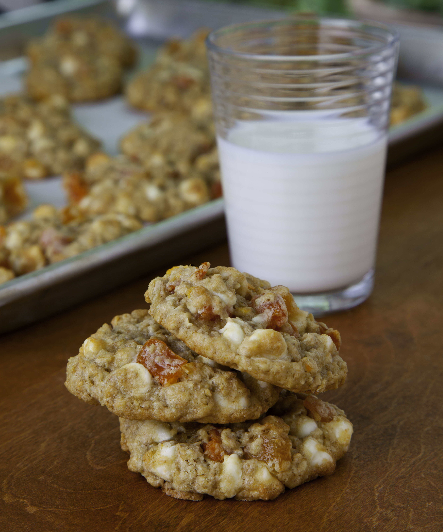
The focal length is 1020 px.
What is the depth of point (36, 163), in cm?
60.1
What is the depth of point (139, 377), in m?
0.313
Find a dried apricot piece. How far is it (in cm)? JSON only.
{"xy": [272, 445], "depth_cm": 31.5}
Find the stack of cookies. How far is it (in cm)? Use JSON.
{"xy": [218, 386], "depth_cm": 31.1}
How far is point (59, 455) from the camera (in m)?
0.345
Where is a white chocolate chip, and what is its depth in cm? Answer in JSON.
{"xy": [265, 345], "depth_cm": 30.4}
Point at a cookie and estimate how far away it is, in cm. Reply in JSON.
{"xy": [240, 451], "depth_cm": 31.6}
